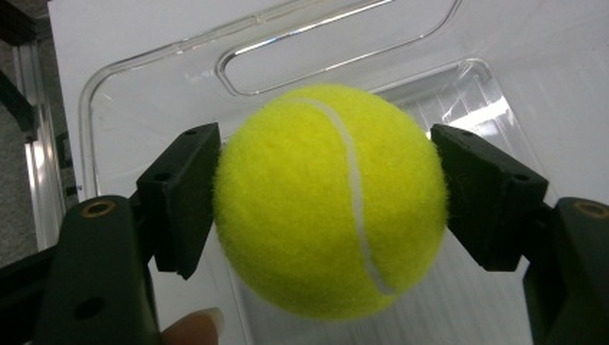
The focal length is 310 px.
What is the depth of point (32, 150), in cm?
99.5
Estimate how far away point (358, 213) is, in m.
0.077
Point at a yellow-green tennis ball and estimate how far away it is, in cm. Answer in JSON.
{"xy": [331, 197], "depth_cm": 7.7}
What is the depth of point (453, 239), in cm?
13.8
